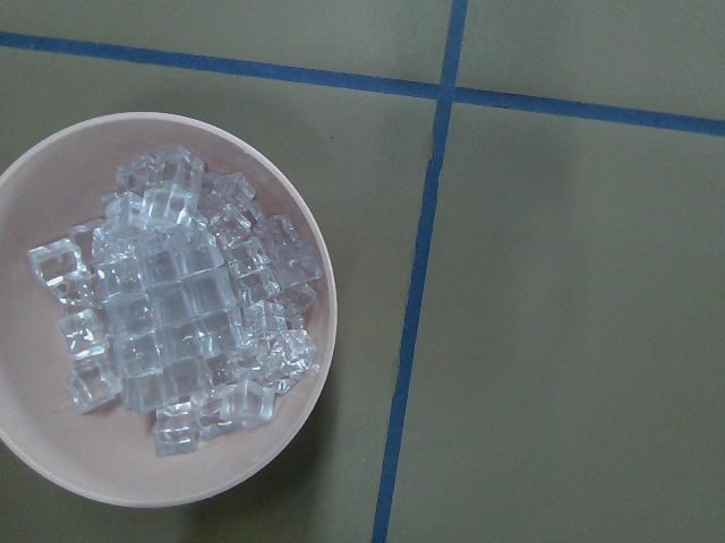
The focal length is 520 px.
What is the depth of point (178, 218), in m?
0.30
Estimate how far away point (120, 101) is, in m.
0.36
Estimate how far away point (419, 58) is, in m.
0.35
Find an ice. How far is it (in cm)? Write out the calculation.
Location: (82, 328)
Edges: (76, 313), (89, 355)
Size in pixels = sqrt((89 - 76)^2 + (355 - 313)^2) = 44 px
Real size: about 2.7 cm
Depth = focal length * real size / size in pixels = 520 * 2.7 / 44 = 31.9 cm
